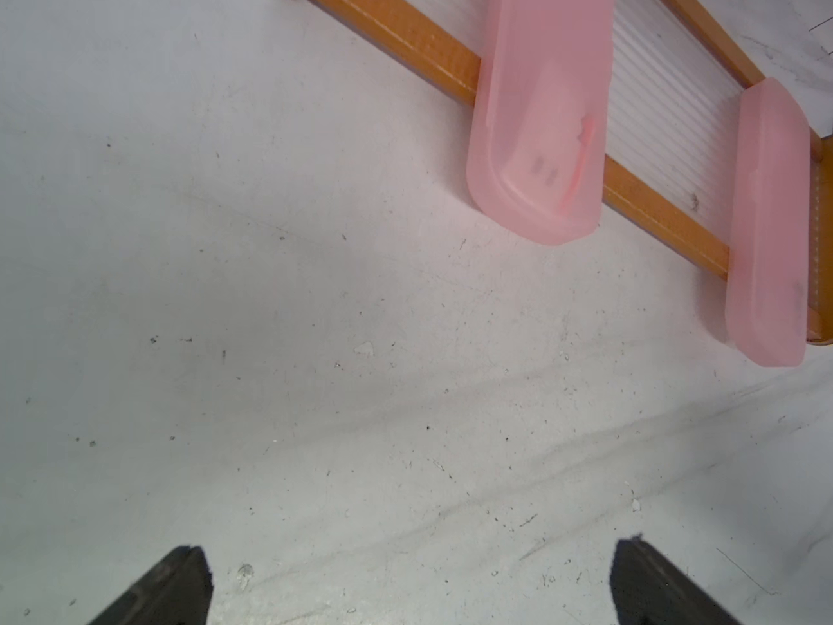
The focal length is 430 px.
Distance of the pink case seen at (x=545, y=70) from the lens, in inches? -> about 8.2 inches
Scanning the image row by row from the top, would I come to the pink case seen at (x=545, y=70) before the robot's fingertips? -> yes
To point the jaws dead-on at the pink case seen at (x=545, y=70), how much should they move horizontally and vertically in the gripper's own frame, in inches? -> 2.9 inches right / 3.6 inches up
